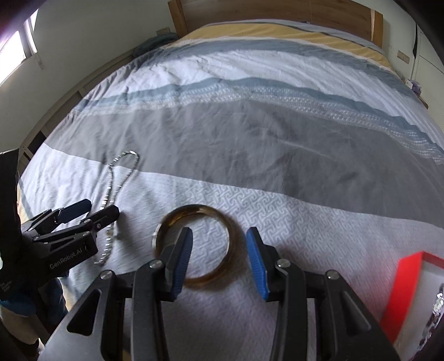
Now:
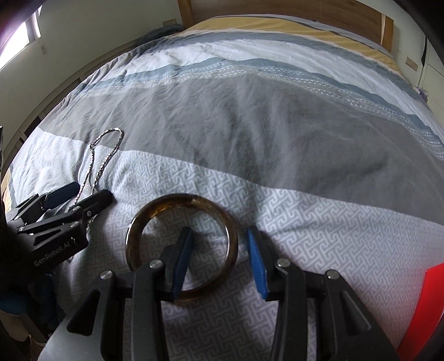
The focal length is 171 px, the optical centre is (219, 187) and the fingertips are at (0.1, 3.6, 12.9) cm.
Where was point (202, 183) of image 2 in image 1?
[209, 194]
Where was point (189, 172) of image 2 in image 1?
[198, 187]
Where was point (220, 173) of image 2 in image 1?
[222, 186]
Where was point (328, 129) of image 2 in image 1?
[309, 147]
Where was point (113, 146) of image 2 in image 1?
[131, 167]
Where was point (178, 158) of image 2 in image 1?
[190, 177]
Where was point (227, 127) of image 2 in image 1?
[227, 151]
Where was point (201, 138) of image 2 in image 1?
[207, 161]
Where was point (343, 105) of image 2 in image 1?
[325, 120]
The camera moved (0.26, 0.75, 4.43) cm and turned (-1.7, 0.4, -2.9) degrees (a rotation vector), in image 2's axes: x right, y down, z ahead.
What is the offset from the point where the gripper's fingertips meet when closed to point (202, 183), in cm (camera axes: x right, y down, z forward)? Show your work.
Match in image 1: (209, 194)
Lens distortion: small
Without the rotation = (209, 194) rotated by (1.7, -0.4, 2.9) degrees = (208, 188)
Disparity in x = 208 - 202 = 6 px, too small to triangulate
Depth by eye ≈ 11.6 cm
Right of the camera = (x - centre x) × depth / focal length = (202 - 219) × 11.6 / 171 = -1.2 cm
Down from the camera = (y - centre y) × depth / focal length = (183 - 187) × 11.6 / 171 = -0.3 cm
From the fingertips = (right, down, depth) - fingertips = (-1.2, -0.3, 11.6) - (0.1, 3.6, 12.9) = (-1.3, -3.9, -1.3) cm
Is that point where the fingertips would close? no
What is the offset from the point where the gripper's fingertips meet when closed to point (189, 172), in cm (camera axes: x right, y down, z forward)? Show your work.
Match in image 1: (198, 187)
Lens distortion: small
Without the rotation = (198, 187) rotated by (1.7, -0.4, 2.9) degrees = (197, 181)
Disparity in y = 181 - 172 = 9 px, too small to triangulate
Depth by eye ≈ 12.2 cm
Right of the camera = (x - centre x) × depth / focal length = (189 - 219) × 12.2 / 171 = -2.1 cm
Down from the camera = (y - centre y) × depth / focal length = (172 - 187) × 12.2 / 171 = -1.1 cm
From the fingertips = (right, down, depth) - fingertips = (-2.1, -1.1, 12.2) - (0.1, 3.6, 12.9) = (-2.2, -4.7, -0.7) cm
Is that point where the fingertips would close? no
